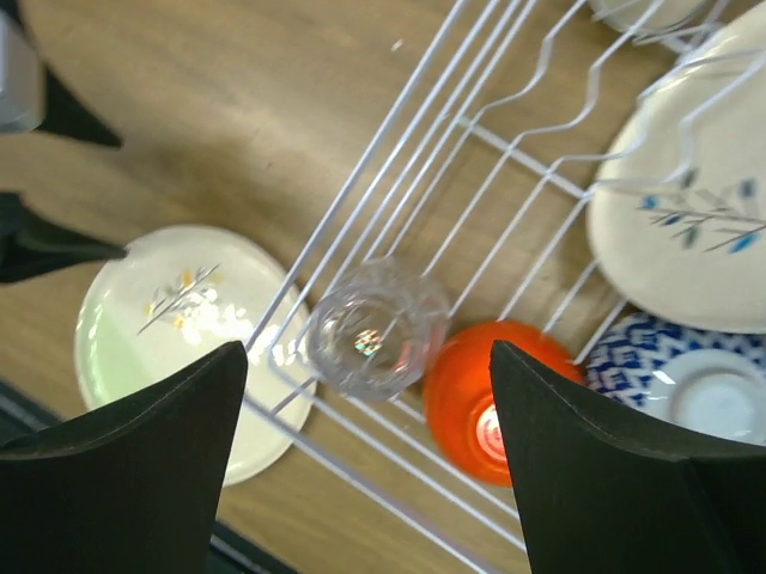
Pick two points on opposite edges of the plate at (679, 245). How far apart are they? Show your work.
True size: about 15.1 cm
Opposite edges: (676, 75), (676, 322)
Size in pixels = 322 - 75 = 247 px
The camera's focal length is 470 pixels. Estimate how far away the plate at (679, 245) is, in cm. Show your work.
Depth = focal length * true size / size in pixels = 470 * 15.1 / 247 = 28.7 cm
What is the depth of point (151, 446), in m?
0.089
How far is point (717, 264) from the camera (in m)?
0.266
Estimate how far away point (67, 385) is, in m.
0.412
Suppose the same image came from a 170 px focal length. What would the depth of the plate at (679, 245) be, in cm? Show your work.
Depth = focal length * true size / size in pixels = 170 * 15.1 / 247 = 10.4 cm
